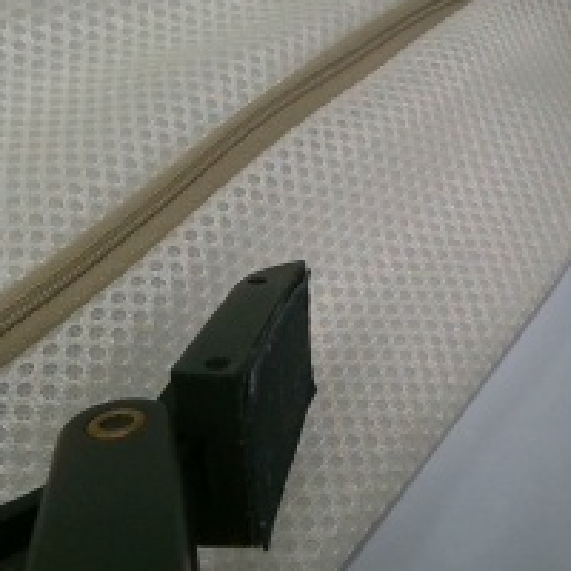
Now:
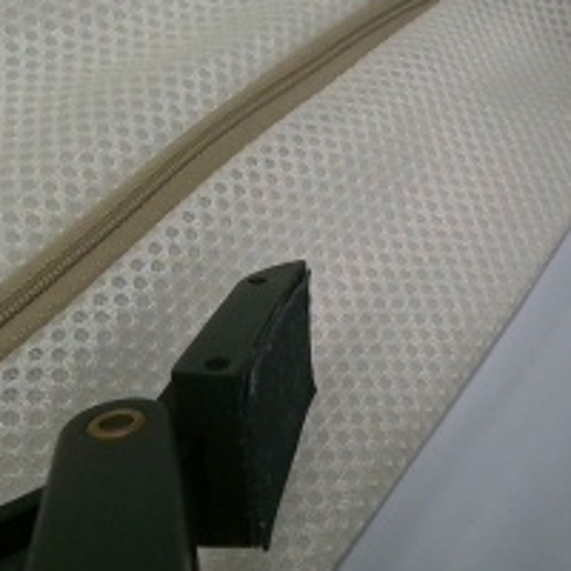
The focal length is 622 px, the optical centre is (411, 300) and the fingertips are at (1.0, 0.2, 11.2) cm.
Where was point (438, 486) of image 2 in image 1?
[447, 492]
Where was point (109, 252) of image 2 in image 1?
[134, 249]
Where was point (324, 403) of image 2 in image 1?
[334, 407]
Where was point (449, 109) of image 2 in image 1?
[485, 100]
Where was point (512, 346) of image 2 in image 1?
[530, 347]
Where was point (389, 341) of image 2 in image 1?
[405, 339]
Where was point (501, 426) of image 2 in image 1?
[513, 428]
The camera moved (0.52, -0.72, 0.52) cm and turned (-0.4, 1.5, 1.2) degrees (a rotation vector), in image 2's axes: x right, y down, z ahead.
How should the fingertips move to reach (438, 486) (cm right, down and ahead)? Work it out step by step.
Same point in image 1: (447, 492)
Lens distortion: small
With the camera's turn undone = (447, 492) rotated by (0.4, -1.5, -1.2) degrees = (435, 486)
Parallax in x = 435 − 438 = -3 px, too small to triangulate
Estimated depth ≈ 14.2 cm
Right of the camera = (x − centre x) × depth / focal length = (438 − 411) × 14.2 / 622 = 0.6 cm
Down from the camera = (y − centre y) × depth / focal length = (486 − 300) × 14.2 / 622 = 4.2 cm
Offset = (right, down, depth) − fingertips = (0.6, 4.2, 14.2) − (1.0, 0.2, 11.2) = (-0.4, 4.0, 3.0) cm
Between the fingers? no
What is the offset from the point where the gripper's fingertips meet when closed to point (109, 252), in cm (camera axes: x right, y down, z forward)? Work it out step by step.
Same point in image 1: (134, 249)
Lens distortion: small
With the camera's turn undone = (134, 249) rotated by (0.4, -1.5, -1.2) degrees = (113, 250)
Parallax in x = 113 − 109 = 4 px, too small to triangulate
Estimated depth ≈ 13.3 cm
Right of the camera = (x − centre x) × depth / focal length = (109 − 411) × 13.3 / 622 = -6.5 cm
Down from the camera = (y − centre y) × depth / focal length = (252 − 300) × 13.3 / 622 = -1.0 cm
Offset = (right, down, depth) − fingertips = (-6.5, -1.0, 13.3) − (1.0, 0.2, 11.2) = (-7.5, -1.2, 2.1) cm
Between the fingers? no
